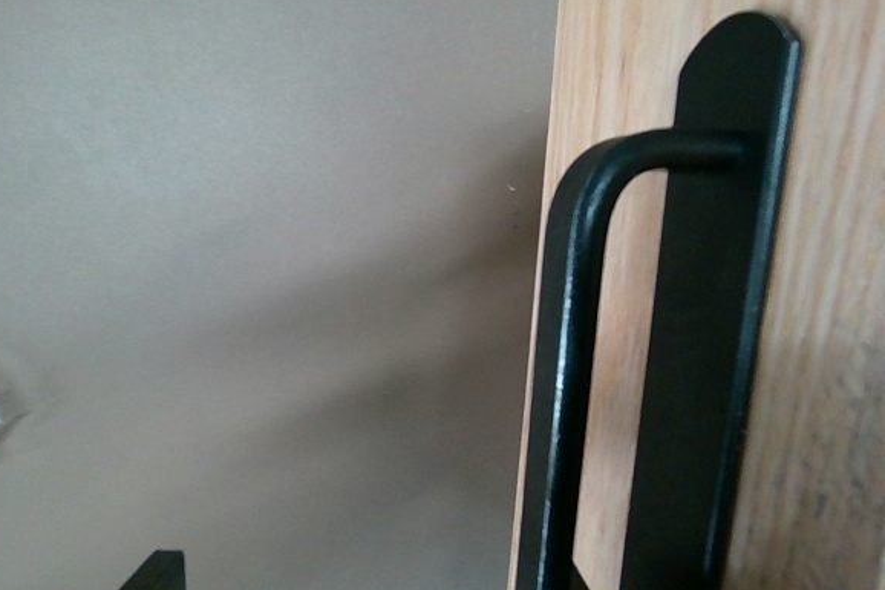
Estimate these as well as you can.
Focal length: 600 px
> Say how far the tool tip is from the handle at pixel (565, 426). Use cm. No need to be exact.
8 centimeters
